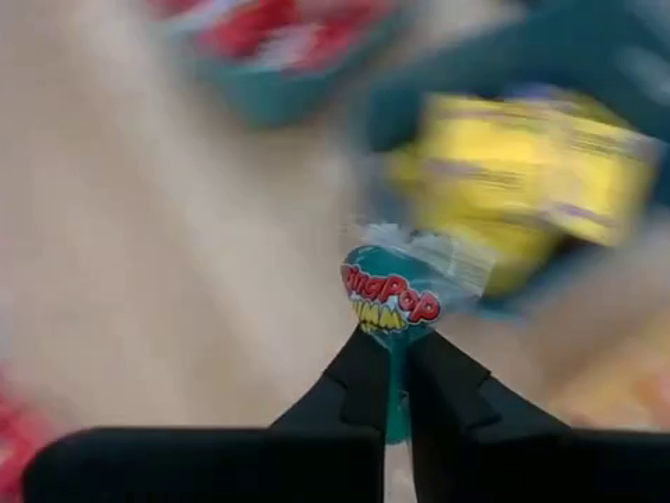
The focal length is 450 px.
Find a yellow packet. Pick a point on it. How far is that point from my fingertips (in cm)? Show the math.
Where the fingertips would meet: at (393, 332), depth ~ 10.9 cm
Yellow packet: at (603, 173), depth ~ 27.1 cm
Forward = object depth - fingertip depth = 27.1 - 10.9 = 16.2 cm
Right of the fingertips ~ 14.3 cm
Down from the fingertips ~ -6.8 cm
Straight-line distance = sqrt(forward**2 + right**2 + down**2) = sqrt(16.2**2 + 14.3**2 + (-6.8)**2) = 22.7 cm
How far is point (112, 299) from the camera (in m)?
0.276
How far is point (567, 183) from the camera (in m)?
0.268
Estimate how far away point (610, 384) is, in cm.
27.3
